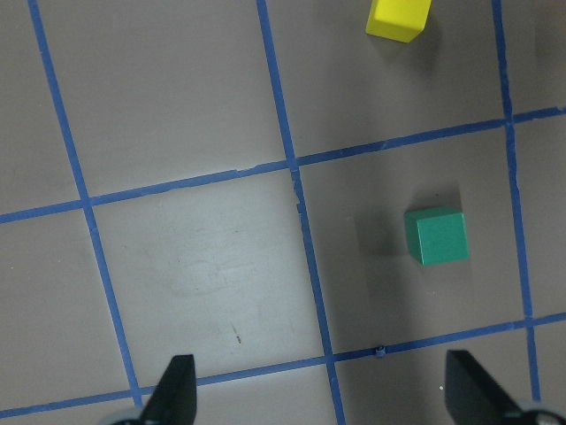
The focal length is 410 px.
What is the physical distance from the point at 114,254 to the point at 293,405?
0.922ft

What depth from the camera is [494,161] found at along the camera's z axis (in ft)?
1.489

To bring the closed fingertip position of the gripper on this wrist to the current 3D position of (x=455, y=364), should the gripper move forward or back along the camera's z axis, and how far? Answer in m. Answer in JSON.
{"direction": "back", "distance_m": 0.023}

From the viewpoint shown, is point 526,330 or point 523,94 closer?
point 523,94

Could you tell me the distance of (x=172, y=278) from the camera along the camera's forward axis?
1.567 feet

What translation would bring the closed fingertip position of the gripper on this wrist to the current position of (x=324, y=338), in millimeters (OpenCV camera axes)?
(33, 93, 327)

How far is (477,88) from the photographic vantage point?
1.449 feet

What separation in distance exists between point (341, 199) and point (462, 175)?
136 millimetres

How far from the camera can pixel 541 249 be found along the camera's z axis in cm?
46.9

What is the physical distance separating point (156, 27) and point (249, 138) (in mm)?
152

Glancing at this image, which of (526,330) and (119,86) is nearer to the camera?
(119,86)

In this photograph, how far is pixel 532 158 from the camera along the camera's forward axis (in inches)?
17.83

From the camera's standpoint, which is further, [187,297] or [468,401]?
[187,297]

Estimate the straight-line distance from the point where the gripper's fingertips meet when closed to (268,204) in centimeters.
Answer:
31.2

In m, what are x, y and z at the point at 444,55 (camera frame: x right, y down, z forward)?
(0.168, -0.167, 0.436)

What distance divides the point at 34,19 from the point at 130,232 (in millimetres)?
248

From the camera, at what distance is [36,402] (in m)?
0.503

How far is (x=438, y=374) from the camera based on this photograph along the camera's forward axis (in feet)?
1.622

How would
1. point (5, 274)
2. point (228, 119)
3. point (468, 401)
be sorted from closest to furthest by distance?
point (468, 401) < point (228, 119) < point (5, 274)

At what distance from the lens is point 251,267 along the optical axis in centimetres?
47.5

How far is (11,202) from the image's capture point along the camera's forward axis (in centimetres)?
46.4

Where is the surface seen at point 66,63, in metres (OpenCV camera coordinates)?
(-0.237, -0.160, 0.440)

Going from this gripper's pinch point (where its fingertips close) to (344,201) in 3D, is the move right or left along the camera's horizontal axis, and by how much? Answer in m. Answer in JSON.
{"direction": "right", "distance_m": 0.053}

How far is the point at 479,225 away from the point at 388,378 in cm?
21.2

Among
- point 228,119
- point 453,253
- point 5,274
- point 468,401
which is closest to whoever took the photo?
point 468,401

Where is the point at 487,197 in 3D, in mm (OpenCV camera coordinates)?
(226, -17, 460)

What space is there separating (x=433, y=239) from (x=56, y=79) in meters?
0.436
